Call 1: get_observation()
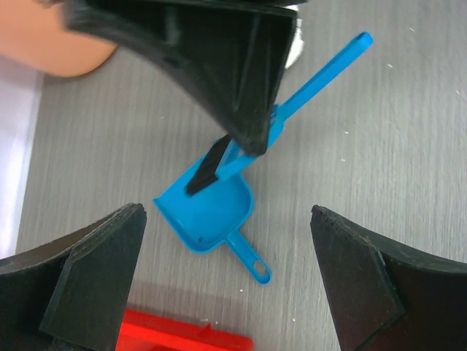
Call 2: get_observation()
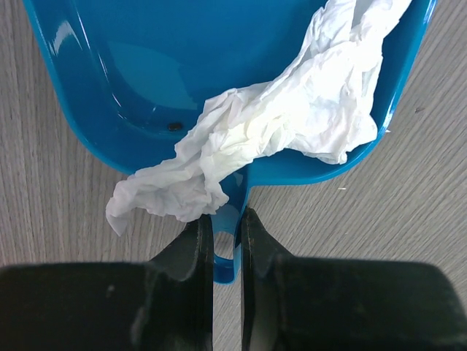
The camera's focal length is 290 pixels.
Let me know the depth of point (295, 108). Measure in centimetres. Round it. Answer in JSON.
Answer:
{"result_cm": 9}
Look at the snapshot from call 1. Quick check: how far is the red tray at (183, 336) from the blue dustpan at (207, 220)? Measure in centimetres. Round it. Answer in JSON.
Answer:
{"result_cm": 14}
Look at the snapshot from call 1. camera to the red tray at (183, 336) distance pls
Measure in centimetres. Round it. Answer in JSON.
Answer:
{"result_cm": 32}
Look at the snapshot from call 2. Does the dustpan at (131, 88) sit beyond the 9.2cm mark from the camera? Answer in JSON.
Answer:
{"result": true}
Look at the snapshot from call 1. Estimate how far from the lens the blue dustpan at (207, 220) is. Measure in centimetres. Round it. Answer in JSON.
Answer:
{"result_cm": 39}
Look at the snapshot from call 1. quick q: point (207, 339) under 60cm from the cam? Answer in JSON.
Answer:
{"result": true}
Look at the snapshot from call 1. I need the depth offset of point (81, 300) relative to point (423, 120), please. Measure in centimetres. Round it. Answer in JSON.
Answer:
{"result_cm": -24}
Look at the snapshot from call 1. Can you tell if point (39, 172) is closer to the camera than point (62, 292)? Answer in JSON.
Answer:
{"result": false}
